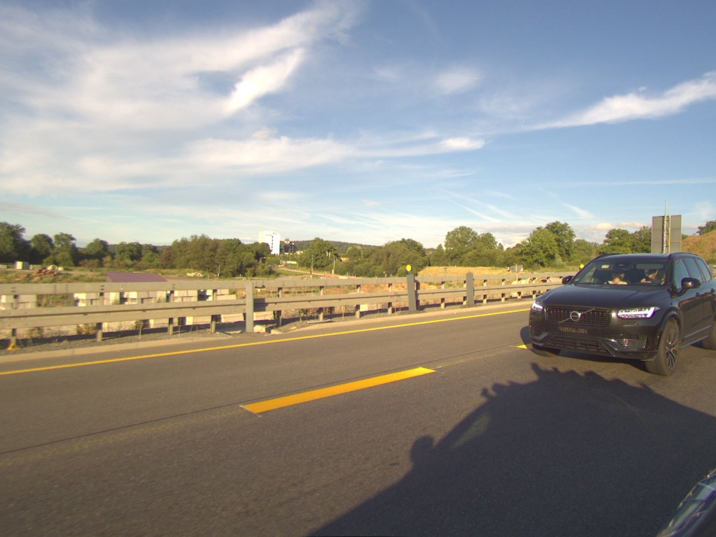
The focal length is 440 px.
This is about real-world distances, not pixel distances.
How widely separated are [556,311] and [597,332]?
0.67 metres

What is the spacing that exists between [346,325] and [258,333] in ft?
7.75

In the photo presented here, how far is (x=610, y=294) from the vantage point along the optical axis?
6.45 m

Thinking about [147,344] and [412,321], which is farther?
[412,321]

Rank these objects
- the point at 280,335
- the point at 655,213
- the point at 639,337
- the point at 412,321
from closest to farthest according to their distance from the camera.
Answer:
the point at 639,337, the point at 280,335, the point at 412,321, the point at 655,213

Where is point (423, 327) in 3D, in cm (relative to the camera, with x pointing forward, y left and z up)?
(1086, -160, -138)

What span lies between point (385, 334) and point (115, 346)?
523 centimetres

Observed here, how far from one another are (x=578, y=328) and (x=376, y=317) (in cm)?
614

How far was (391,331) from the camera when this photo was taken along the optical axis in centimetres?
1010

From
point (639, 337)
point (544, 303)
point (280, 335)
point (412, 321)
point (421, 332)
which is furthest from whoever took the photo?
point (412, 321)

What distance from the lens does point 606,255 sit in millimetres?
8248

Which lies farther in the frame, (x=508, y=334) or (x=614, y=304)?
(x=508, y=334)

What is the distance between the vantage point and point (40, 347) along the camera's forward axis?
764 centimetres

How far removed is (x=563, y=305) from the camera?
6845mm

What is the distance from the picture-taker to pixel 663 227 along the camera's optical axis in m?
35.8

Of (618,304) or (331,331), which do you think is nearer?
(618,304)

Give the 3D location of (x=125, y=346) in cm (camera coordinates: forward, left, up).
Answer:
(796, 416, -135)

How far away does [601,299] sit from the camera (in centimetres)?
640

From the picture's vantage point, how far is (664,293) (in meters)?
6.43

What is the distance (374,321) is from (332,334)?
8.06 feet

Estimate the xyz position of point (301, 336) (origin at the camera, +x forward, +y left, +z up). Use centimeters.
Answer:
(944, 119, -139)

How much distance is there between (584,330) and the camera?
6708mm

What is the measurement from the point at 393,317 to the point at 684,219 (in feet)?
110
